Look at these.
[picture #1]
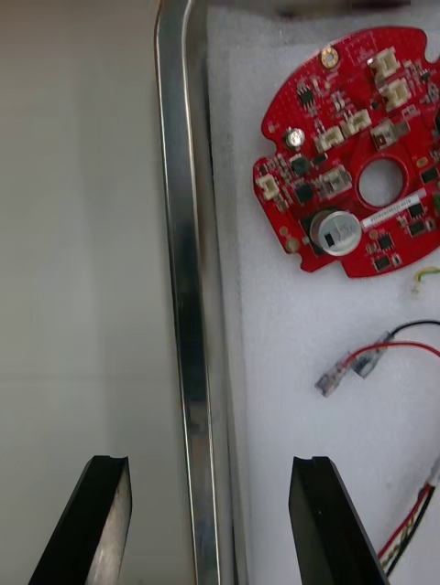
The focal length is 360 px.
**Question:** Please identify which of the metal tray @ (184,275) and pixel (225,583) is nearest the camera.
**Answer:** The metal tray @ (184,275).

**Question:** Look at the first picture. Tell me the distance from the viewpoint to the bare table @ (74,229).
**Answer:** Roughly 16.7 cm.

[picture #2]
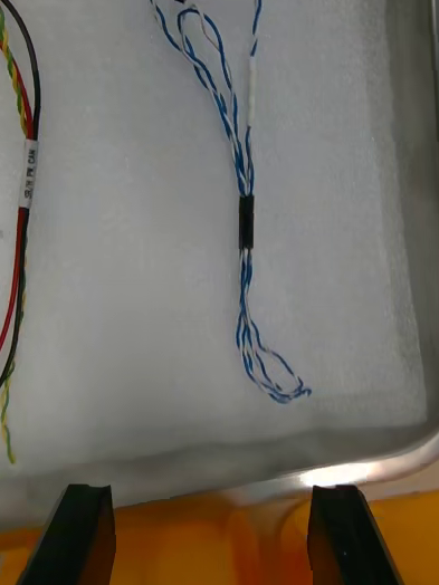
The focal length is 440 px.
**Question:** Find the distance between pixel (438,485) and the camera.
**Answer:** Roughly 21.2 cm.

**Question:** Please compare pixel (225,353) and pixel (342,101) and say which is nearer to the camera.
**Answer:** Pixel (342,101).

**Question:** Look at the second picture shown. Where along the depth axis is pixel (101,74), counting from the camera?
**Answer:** Roughly 15.0 cm.

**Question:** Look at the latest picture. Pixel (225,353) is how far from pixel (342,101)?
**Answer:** Roughly 10.6 cm.

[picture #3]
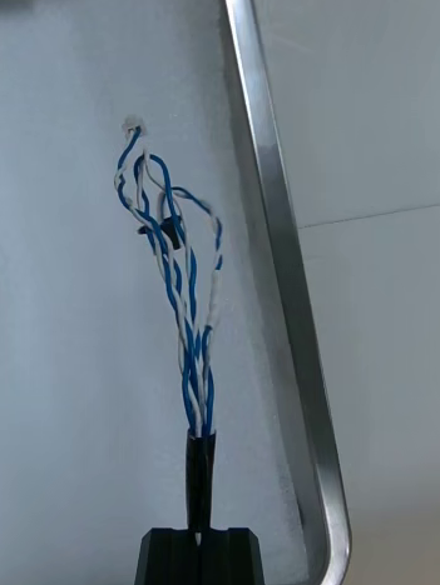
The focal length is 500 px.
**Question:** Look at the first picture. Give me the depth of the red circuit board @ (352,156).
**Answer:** Roughly 13.9 cm.

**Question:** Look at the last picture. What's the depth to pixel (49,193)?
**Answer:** Roughly 21.0 cm.

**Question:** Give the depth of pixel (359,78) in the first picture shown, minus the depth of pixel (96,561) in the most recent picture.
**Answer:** -8.9 cm.

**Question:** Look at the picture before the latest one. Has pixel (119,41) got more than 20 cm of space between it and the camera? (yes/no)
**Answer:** No.

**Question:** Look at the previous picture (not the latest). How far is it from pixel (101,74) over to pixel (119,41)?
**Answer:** Roughly 1.2 cm.

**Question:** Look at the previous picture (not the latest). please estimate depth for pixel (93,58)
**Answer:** Roughly 14.8 cm.

